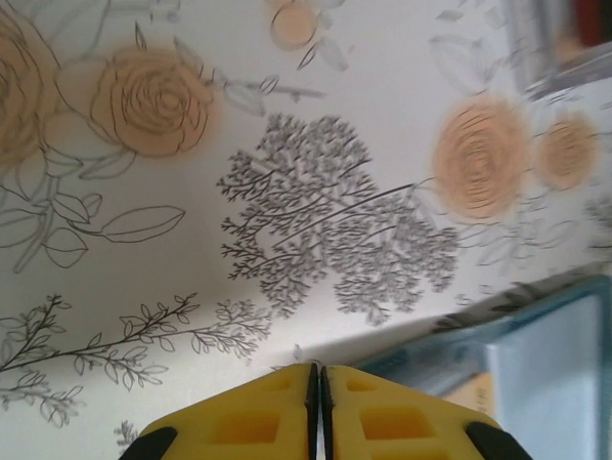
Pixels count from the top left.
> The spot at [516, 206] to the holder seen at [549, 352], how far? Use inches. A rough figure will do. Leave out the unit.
2
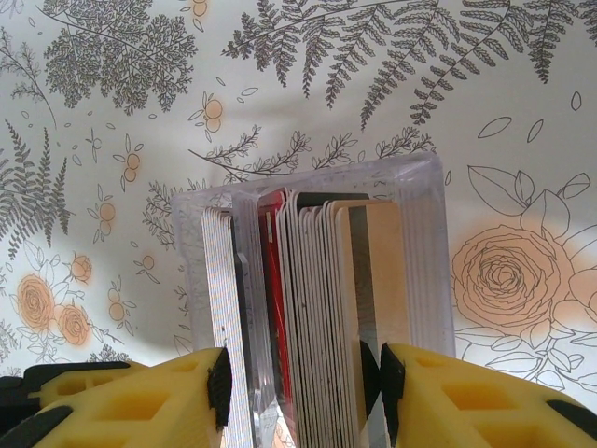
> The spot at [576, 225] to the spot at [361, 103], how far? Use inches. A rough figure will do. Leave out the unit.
4
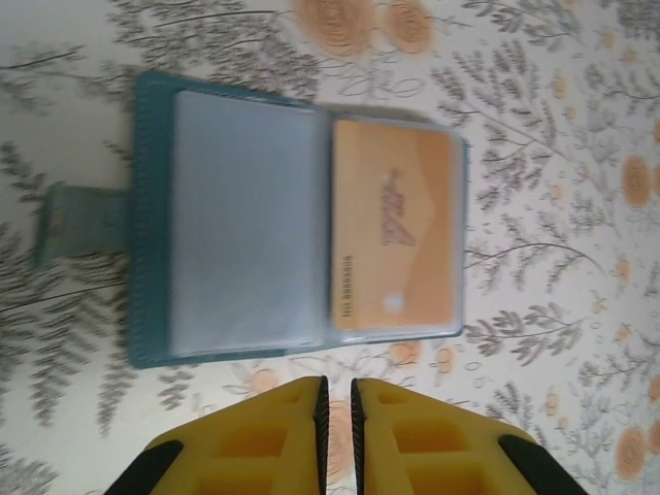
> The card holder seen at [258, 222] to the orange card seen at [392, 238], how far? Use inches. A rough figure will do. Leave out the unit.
2
